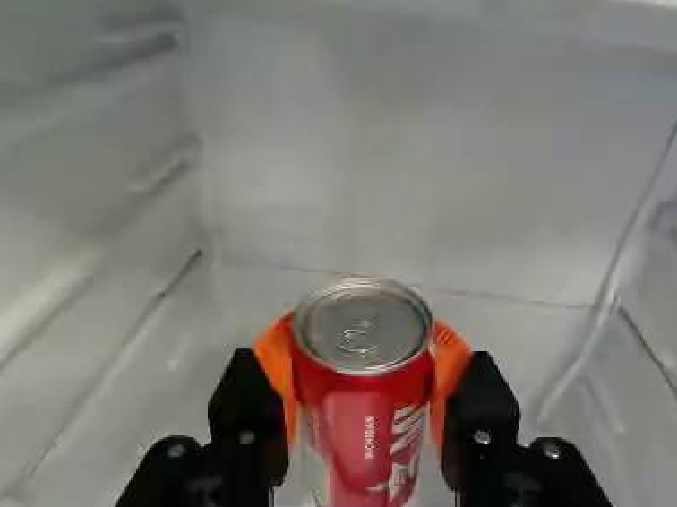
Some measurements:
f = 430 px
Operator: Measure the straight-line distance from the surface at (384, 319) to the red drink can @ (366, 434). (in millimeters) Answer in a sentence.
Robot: The vector from the surface at (384, 319) to the red drink can @ (366, 434) has a length of 46 millimeters.
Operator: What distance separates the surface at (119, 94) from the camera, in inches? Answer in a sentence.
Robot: The surface at (119, 94) sits 9.9 inches from the camera.
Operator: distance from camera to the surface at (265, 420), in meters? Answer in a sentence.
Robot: Seen from the camera, the surface at (265, 420) lies at a depth of 0.135 meters.
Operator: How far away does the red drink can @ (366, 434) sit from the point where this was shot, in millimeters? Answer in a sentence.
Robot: Seen from the camera, the red drink can @ (366, 434) lies at a depth of 167 millimeters.
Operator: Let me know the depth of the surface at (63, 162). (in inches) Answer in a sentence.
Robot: From the viewpoint of this photo, the surface at (63, 162) is 8.6 inches away.
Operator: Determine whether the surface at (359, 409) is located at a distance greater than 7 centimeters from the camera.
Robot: yes
